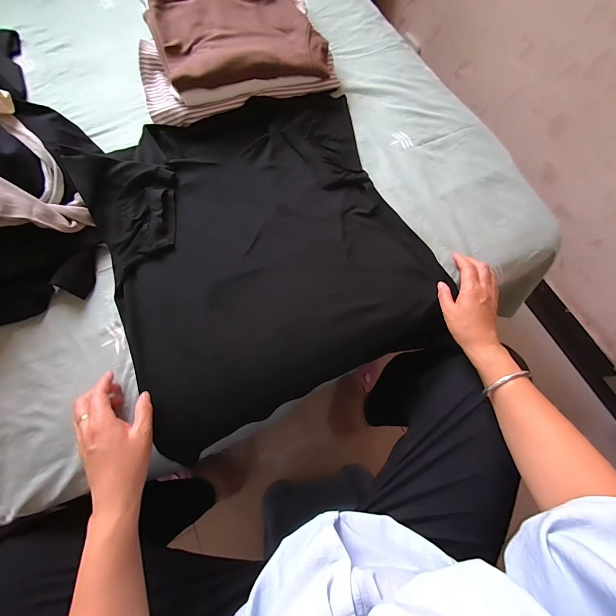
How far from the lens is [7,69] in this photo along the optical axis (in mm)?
534

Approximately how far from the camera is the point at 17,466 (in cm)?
35.3

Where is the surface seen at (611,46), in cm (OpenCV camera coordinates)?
(59.3, -51.2, 56.1)

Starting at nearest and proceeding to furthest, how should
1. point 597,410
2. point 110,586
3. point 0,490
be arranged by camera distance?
point 110,586 → point 0,490 → point 597,410

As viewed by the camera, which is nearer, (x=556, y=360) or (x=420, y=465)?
(x=420, y=465)

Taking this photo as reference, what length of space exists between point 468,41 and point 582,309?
0.816m

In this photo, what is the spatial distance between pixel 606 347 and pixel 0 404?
1.309 meters

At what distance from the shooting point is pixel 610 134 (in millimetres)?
626

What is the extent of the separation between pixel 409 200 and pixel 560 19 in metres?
0.563

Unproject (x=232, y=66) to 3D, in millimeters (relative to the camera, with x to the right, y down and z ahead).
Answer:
(-127, -407, 484)

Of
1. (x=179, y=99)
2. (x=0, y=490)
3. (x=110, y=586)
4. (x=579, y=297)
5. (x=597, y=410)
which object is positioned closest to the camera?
(x=110, y=586)

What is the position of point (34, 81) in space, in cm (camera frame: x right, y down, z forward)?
(-52.4, -43.4, 54.9)

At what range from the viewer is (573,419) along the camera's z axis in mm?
974

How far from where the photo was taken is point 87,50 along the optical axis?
0.591 metres

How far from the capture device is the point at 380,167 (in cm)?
52.2

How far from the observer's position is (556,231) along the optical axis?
50.6cm

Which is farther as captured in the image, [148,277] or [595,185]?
[595,185]

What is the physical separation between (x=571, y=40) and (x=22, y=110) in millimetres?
1047

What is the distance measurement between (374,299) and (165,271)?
32.1 centimetres

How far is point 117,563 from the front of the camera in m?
0.278

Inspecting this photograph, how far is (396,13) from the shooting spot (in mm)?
948

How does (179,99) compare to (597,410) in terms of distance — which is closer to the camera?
(179,99)

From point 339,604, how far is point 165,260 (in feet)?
1.504
